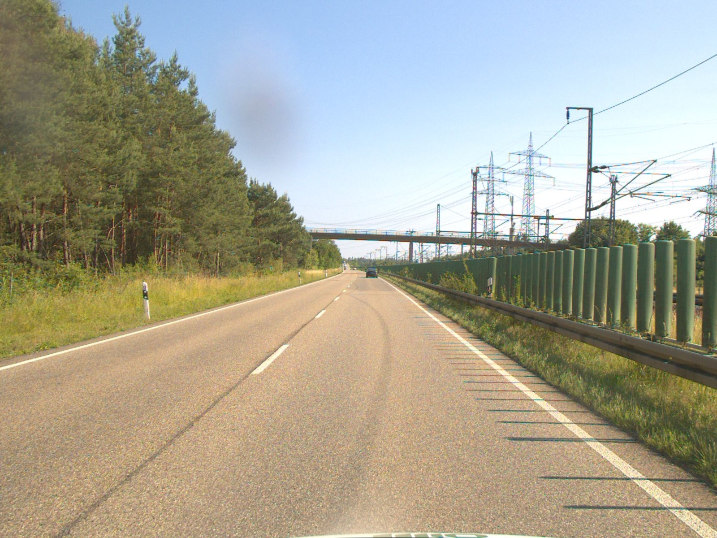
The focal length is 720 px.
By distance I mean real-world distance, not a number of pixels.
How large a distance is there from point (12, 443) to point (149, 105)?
35713 mm

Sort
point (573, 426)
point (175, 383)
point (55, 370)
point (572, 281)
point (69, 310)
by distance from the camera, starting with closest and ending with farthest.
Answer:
point (573, 426) → point (175, 383) → point (55, 370) → point (572, 281) → point (69, 310)

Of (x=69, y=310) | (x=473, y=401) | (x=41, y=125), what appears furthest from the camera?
(x=41, y=125)

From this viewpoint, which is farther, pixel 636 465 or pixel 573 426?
pixel 573 426

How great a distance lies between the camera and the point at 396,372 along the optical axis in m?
10.8

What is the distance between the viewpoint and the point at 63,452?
6171 mm

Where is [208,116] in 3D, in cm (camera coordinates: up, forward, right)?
(871, 4375, -898)

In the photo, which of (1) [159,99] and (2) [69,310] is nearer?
(2) [69,310]

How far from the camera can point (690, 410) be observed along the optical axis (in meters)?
7.21

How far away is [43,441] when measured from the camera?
658 cm

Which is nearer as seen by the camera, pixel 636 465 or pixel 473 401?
pixel 636 465

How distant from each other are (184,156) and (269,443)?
36.3m

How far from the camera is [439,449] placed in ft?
20.1

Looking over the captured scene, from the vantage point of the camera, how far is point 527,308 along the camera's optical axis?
1592cm

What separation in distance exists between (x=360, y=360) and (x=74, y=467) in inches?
273

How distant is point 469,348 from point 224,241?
36043 millimetres

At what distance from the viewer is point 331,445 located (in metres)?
6.41

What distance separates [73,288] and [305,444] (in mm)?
20579

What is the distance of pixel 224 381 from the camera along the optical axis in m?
9.88

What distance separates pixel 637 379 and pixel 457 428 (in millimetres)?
3362

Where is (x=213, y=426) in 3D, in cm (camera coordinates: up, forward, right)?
(-146, 715, -142)

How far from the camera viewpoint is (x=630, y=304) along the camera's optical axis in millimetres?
10572

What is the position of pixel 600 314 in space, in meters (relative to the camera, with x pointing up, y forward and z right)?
(-0.71, 11.85, 4.02)
